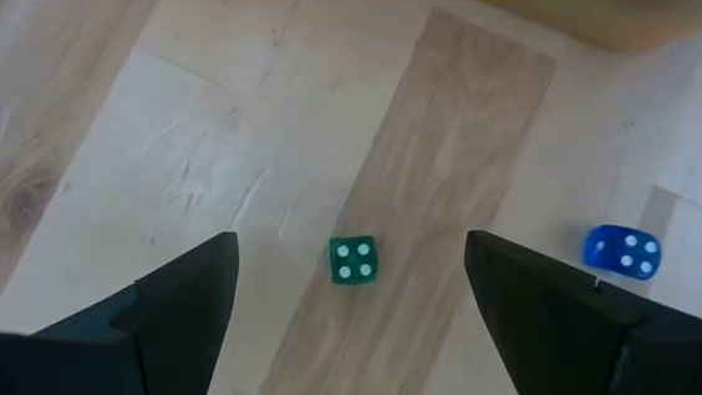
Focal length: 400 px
Operator: Would pushing the tiny green die at <352, 251> to the left, as seen from the camera, move it toward the small blue translucent die at <621, 249>?
[A] no [B] yes
Robot: [A] no
Operator: After swapping the positions of the small blue translucent die at <621, 249> and the tiny green die at <352, 251> in an editor, which side of the tiny green die at <352, 251> is the small blue translucent die at <621, 249> on, right or left?
[A] right [B] left
Robot: [B] left
